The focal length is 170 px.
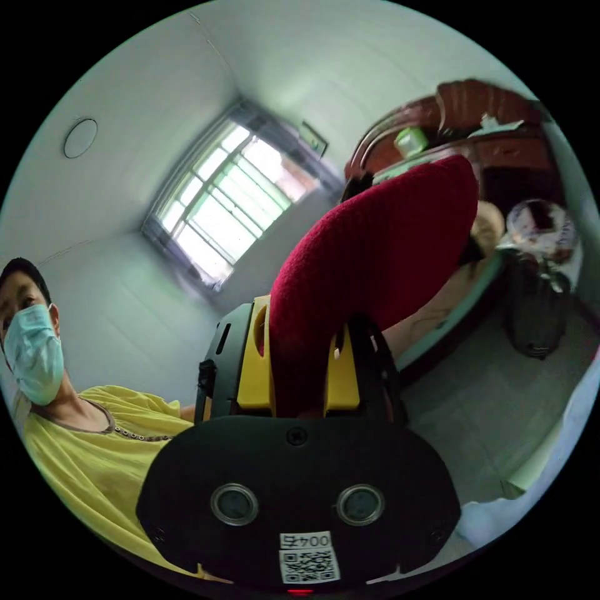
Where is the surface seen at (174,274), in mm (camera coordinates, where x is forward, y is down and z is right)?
(2710, -579, -2324)

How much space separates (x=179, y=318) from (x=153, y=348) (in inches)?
27.58

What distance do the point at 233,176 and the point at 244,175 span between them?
19.8cm

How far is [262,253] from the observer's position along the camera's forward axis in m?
3.073

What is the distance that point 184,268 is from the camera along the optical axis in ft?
9.833

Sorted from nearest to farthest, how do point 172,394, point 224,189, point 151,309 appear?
1. point 172,394
2. point 151,309
3. point 224,189

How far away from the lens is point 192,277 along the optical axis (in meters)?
3.052

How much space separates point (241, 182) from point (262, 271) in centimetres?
169.5

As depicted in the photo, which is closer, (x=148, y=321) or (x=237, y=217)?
(x=148, y=321)

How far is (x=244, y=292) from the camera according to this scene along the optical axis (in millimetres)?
3468

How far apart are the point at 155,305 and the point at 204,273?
1.359 m

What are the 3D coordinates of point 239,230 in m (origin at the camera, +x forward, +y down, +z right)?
(2.865, -1.340, -1.084)

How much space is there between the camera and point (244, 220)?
2.785 m

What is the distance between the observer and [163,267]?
2550mm

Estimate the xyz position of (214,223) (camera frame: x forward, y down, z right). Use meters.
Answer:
(2.762, -1.497, -1.559)

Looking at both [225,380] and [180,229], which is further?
[180,229]

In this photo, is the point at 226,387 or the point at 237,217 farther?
the point at 237,217

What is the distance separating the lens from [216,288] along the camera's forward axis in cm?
339.9

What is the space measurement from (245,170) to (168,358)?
314.1 cm

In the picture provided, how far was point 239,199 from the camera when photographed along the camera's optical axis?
8.555 ft

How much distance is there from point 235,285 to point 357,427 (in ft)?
11.932

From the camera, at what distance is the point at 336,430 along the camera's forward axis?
4.6 centimetres

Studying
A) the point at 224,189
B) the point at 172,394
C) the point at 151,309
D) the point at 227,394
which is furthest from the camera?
the point at 224,189
